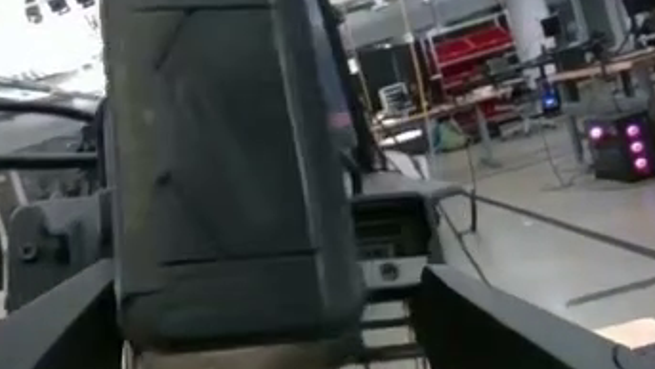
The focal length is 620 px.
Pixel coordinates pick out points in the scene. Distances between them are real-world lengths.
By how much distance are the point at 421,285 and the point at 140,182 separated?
0.053 m

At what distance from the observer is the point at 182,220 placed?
7.8 cm

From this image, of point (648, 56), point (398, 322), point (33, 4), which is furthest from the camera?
point (648, 56)

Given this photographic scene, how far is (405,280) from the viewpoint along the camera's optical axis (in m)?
0.213

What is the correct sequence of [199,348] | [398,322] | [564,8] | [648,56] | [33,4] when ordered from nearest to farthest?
[199,348] → [398,322] → [33,4] → [648,56] → [564,8]

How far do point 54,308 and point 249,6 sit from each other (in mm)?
51

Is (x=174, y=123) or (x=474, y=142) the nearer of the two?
(x=174, y=123)

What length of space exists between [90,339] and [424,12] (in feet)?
17.128

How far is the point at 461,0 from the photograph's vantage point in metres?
5.089

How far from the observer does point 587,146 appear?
16.162 ft

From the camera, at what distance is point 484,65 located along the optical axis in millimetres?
5170

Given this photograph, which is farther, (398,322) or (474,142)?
(474,142)

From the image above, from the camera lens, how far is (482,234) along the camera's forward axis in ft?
14.612

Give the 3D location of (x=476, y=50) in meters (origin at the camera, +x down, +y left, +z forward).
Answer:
(-1.053, -1.139, 5.147)

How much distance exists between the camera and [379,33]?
502.4cm

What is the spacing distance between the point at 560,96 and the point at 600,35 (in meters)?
0.513

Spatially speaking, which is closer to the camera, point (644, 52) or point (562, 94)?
point (644, 52)

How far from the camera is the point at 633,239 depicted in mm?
3662

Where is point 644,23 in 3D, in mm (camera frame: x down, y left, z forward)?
(-1086, -2103, 4603)

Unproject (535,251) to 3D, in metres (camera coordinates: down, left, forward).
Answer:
(0.388, -1.178, 3.854)

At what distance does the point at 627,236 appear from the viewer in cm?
375.2

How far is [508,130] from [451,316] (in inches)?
215.70
